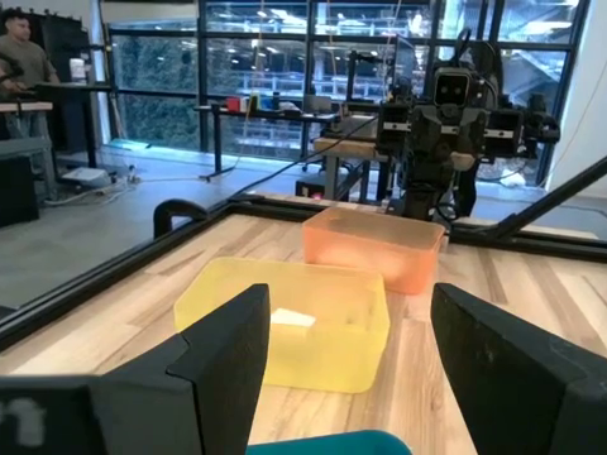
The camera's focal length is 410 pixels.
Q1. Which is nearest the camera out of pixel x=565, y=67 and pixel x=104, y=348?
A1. pixel x=104, y=348

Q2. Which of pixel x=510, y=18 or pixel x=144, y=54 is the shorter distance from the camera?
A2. pixel x=510, y=18

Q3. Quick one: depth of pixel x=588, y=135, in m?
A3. around 3.88 m

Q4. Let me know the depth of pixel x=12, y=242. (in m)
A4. around 2.88 m

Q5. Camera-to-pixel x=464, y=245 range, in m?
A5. around 0.73 m

